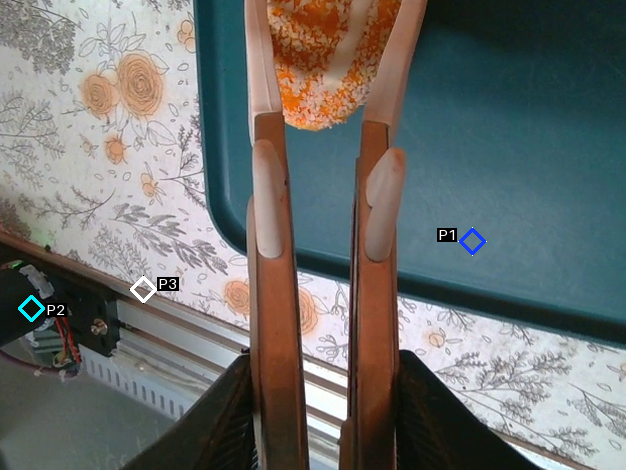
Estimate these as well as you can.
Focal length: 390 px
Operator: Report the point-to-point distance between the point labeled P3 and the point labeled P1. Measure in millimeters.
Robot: 259 mm
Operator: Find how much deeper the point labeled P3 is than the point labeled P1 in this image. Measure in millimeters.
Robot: 127 mm
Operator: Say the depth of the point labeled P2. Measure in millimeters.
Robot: 343 mm
